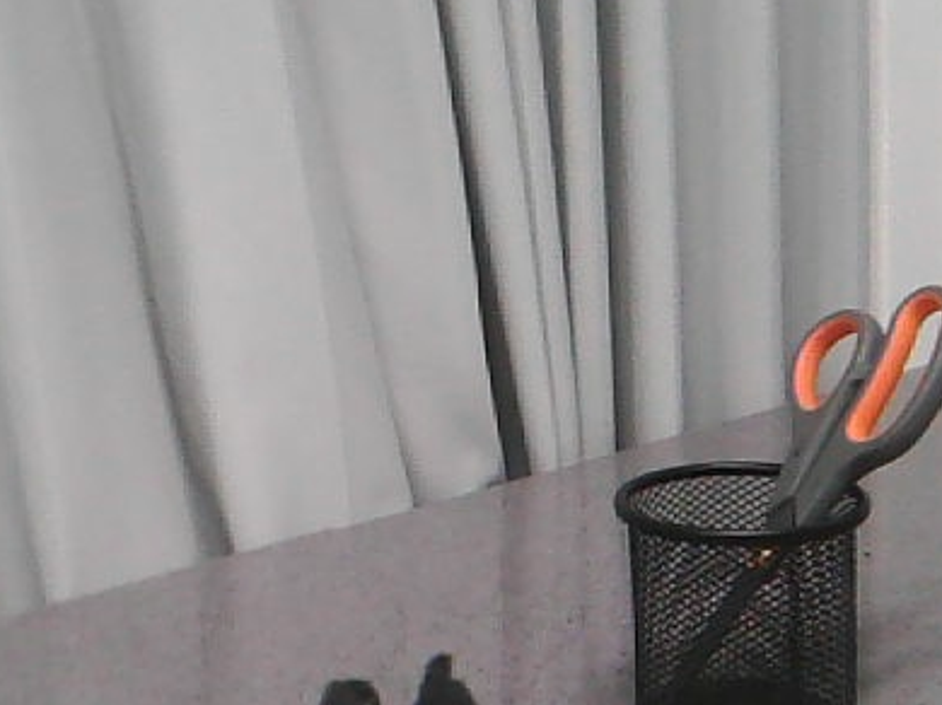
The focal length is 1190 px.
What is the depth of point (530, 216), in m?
0.801
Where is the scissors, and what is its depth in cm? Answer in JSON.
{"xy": [841, 440], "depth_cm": 43.1}
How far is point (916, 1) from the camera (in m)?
1.001
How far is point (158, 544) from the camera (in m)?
0.682
